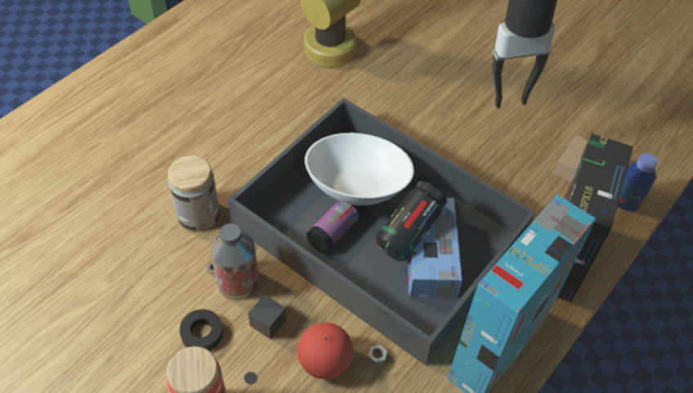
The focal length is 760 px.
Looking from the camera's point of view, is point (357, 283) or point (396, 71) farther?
point (396, 71)

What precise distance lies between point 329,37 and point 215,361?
74.2 centimetres

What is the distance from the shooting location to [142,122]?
1.432 m

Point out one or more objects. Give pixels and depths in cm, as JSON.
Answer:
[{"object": "bottle", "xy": [333, 225], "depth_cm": 124.7}, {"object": "bowl", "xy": [359, 168], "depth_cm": 133.2}]

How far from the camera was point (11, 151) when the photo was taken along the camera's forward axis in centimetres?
138.0

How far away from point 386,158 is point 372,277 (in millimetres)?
217

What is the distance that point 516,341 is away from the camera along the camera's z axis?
41.14 inches

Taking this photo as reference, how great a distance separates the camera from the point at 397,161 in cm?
131.1

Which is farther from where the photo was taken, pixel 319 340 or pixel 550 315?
pixel 550 315

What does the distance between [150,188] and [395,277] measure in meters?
0.458

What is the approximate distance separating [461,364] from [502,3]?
901mm

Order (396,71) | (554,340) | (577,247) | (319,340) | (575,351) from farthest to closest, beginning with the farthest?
(575,351)
(396,71)
(554,340)
(319,340)
(577,247)

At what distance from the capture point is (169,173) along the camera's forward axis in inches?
47.58

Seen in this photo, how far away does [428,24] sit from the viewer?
5.323 feet

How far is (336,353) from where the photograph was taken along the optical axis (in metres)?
1.086

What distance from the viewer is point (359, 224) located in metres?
1.302

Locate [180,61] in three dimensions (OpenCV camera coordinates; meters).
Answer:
(-0.333, -0.270, 1.532)

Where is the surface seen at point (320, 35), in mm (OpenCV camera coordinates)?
(-51, -316, 1504)
